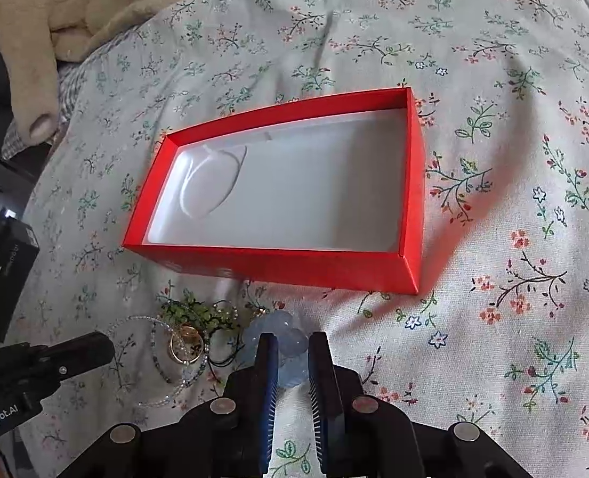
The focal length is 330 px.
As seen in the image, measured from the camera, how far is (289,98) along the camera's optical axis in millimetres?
258

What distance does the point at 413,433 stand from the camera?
6.2 centimetres

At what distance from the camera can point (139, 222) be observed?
20.8 cm

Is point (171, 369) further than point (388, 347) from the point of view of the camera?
Yes

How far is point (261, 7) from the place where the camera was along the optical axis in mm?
342

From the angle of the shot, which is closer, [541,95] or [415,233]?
[415,233]

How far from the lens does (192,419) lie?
0.227ft

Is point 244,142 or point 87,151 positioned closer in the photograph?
point 244,142

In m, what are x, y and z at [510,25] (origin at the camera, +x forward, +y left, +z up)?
(0.221, -0.212, 0.216)

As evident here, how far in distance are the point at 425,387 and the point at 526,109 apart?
18.8 cm

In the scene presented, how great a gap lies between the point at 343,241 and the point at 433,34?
0.239 meters

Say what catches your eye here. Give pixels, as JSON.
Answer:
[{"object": "blue bead bracelet", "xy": [280, 332]}]

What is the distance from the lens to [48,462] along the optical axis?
0.694 ft

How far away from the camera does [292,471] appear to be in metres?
0.144

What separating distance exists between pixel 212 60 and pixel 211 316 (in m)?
0.335

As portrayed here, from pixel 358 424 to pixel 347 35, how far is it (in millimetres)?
325

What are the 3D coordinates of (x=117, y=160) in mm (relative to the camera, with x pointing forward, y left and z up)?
(339, 206, 95)

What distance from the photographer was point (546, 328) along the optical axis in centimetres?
12.8
